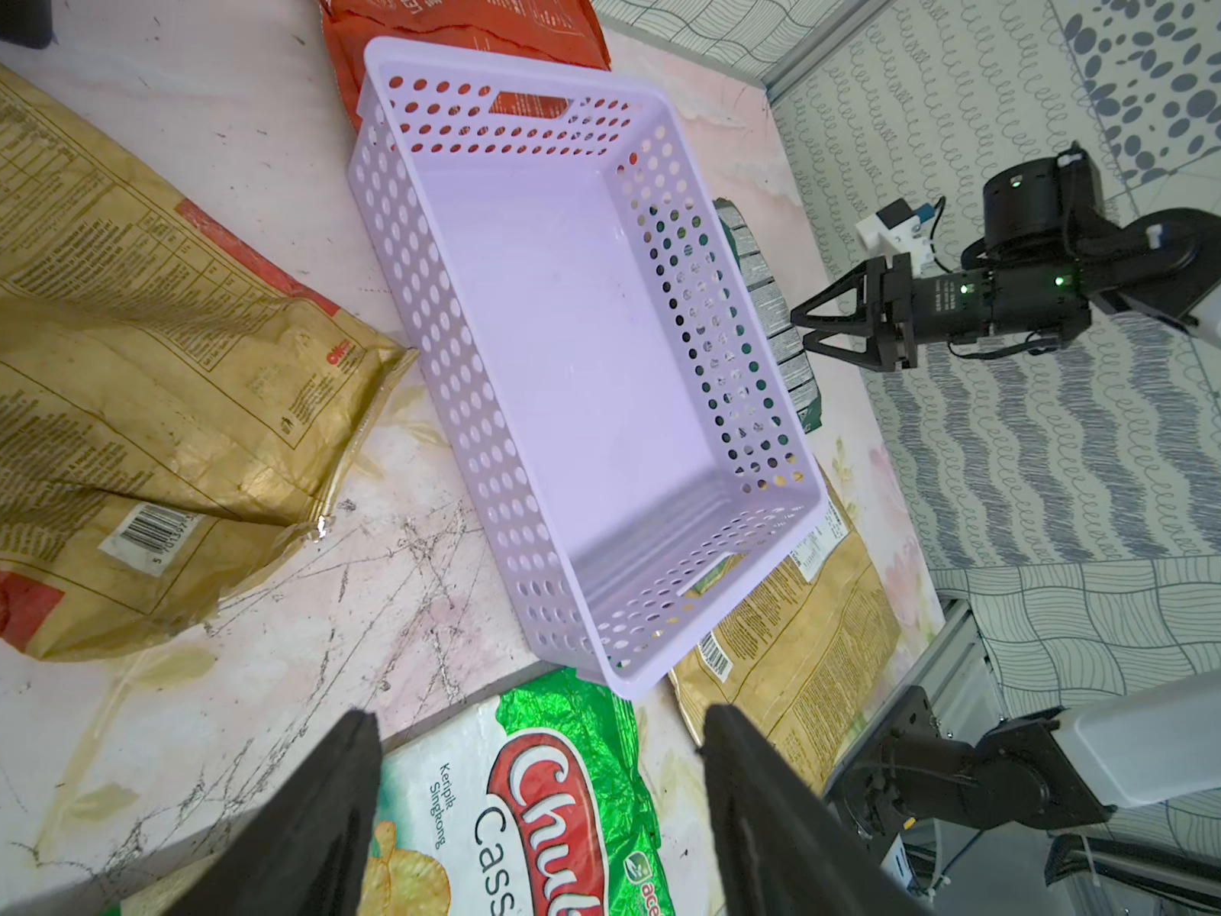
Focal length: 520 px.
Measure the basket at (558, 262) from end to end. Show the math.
Physical span ≈ 34.1 cm
Edges: (474, 51), (704, 635)
Span in pixels = √((704 - 474)² + (635 - 51)²) = 628 px
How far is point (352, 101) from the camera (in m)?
0.324
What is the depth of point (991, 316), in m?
0.411
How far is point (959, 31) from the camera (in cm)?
60.6
